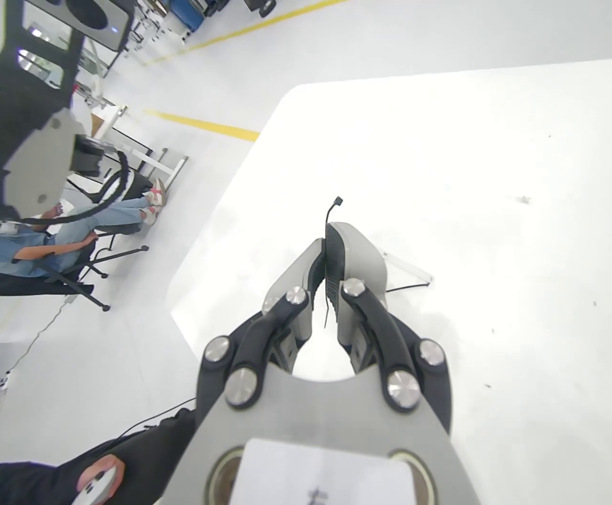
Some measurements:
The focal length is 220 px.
Operator: Which is nearer to us in this shot, the surface at (x=328, y=245) or the surface at (x=478, y=259)?
Robot: the surface at (x=328, y=245)
Operator: Depth estimate for the surface at (x=143, y=165), please.
Robot: 268.3 centimeters
Operator: i need the depth for the surface at (x=522, y=462)
Robot: 16.6 centimeters
Operator: Quick one: how much further out is the surface at (x=509, y=264) than the surface at (x=332, y=423)?
Robot: 16.0 centimeters
